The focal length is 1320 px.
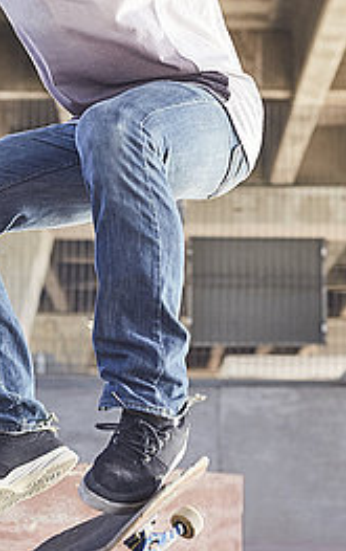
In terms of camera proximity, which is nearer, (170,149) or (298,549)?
(170,149)

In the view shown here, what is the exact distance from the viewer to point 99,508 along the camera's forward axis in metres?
2.72

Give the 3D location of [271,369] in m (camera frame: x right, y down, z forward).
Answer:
(2.71, 2.59, 36.42)

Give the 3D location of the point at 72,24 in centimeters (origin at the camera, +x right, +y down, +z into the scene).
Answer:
(-21, -54, 279)

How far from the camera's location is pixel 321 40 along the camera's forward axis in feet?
51.4

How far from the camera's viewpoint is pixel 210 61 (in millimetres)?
2998

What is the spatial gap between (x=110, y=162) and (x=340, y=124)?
60.5 feet

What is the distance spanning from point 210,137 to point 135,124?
26cm

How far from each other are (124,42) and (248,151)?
0.44 metres

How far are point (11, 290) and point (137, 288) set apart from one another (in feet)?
60.4

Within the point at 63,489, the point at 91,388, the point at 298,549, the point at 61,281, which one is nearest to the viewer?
the point at 63,489

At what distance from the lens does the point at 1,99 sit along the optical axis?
18.2 meters

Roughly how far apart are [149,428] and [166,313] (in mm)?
245

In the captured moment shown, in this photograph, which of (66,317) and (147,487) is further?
(66,317)

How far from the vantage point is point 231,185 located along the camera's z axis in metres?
3.11

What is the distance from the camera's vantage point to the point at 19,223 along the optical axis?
10.3 ft

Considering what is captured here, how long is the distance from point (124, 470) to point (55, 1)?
0.99m

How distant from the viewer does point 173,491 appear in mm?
2807

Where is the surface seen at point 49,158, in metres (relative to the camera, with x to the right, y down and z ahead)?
(-0.29, -0.28, 3.08)

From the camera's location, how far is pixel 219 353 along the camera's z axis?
3237 cm

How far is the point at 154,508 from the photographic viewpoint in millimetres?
2757

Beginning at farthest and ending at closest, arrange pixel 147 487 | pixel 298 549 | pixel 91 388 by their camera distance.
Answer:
pixel 91 388 > pixel 298 549 > pixel 147 487

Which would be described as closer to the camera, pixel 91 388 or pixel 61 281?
pixel 91 388
